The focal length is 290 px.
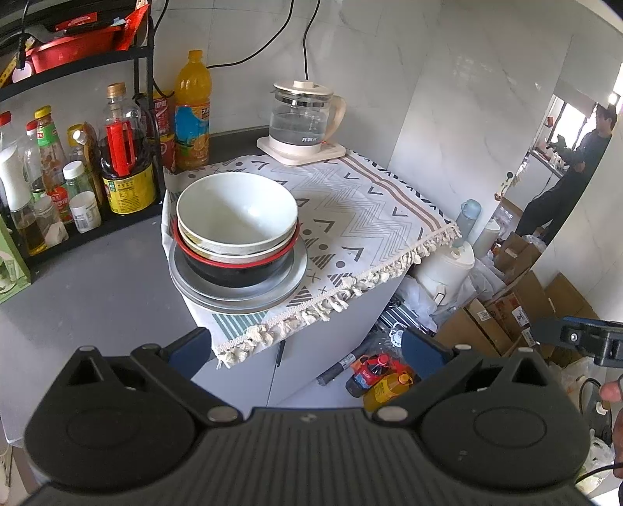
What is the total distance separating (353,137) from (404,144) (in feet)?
1.159

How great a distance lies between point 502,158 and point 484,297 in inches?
23.74

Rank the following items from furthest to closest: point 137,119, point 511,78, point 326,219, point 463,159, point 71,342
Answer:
point 463,159
point 511,78
point 326,219
point 137,119
point 71,342

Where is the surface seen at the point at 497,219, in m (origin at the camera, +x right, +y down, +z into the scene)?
(1.614, -0.359, 2.100)

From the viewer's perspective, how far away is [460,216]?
984 millimetres

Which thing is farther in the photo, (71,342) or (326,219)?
(326,219)

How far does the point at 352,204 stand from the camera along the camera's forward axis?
2.059ft

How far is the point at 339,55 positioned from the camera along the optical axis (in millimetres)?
746

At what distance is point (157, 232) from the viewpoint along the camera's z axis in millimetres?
475

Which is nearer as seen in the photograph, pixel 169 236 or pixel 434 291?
pixel 169 236

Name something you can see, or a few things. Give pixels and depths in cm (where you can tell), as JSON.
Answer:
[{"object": "glass kettle", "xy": [304, 121]}, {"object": "white bowl", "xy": [238, 210], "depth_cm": 41.1}, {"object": "person", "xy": [572, 171]}, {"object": "orange drink bottle", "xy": [193, 113], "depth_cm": 52.8}, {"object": "patterned cloth", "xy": [374, 218], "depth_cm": 61.0}]

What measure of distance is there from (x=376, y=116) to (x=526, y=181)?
7.900 feet

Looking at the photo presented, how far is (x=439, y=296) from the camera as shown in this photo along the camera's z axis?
1.052 metres

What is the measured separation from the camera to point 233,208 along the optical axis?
1.340 ft

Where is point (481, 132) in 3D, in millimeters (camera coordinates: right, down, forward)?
(713, -530, 958)

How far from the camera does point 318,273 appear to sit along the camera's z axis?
0.469m

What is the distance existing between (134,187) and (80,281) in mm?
188

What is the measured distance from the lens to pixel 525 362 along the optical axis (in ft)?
0.238
